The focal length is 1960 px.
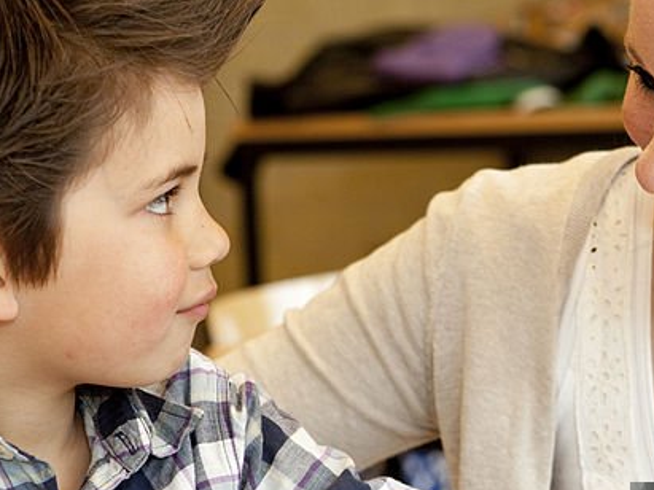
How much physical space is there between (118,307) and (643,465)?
50 cm

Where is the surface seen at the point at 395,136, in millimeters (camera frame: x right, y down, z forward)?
(143, -226, 4100)

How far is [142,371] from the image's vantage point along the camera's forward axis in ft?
3.35

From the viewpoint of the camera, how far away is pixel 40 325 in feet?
3.36

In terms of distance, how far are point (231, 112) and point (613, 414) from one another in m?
4.05

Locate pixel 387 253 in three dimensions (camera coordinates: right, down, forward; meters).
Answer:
(0.05, 0.01, 1.48)

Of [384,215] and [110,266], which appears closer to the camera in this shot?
[110,266]

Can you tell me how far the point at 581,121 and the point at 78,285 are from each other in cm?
299

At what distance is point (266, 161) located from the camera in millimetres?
5267

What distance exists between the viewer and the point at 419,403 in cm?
147

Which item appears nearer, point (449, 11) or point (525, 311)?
point (525, 311)

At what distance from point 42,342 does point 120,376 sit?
5 centimetres

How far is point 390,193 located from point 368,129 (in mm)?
993

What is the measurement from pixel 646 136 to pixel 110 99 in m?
0.42

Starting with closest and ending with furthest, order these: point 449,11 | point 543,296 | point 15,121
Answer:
point 15,121 < point 543,296 < point 449,11

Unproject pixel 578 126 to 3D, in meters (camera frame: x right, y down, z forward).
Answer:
(0.50, -0.24, 3.92)

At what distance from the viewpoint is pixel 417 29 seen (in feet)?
15.4

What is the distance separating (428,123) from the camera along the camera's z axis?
409cm

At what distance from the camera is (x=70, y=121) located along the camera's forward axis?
1011mm

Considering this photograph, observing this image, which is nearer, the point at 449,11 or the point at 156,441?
the point at 156,441

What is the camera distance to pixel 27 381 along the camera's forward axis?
105 centimetres

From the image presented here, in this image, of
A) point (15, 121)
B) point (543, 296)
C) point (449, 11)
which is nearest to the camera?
point (15, 121)

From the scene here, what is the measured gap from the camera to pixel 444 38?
4.45 m
